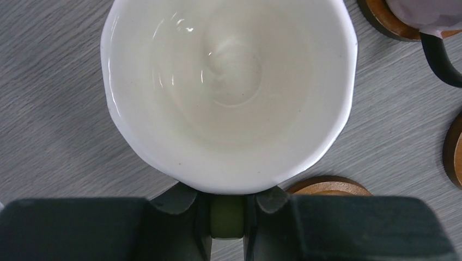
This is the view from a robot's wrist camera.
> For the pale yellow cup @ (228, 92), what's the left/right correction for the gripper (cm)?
The sideways correction needed to align the end effector with the pale yellow cup @ (228, 92) is 0.1 centimetres to the right.
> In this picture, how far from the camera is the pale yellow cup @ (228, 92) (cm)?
The pale yellow cup @ (228, 92) is at a depth of 15.5 centimetres.
